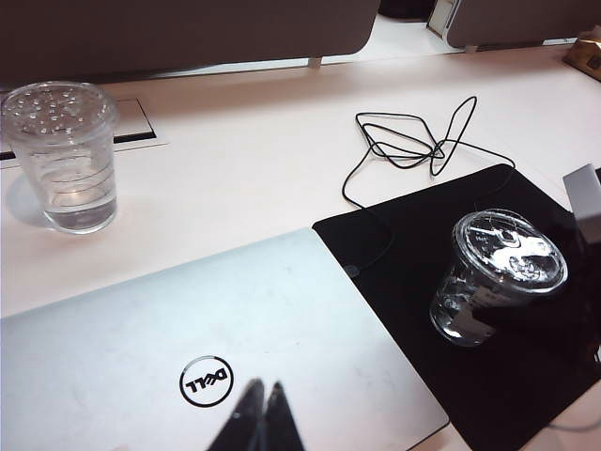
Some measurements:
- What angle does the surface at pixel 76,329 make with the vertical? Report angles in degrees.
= 90
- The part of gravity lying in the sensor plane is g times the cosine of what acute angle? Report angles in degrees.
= 45
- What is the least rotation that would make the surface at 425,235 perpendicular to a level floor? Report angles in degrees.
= 89
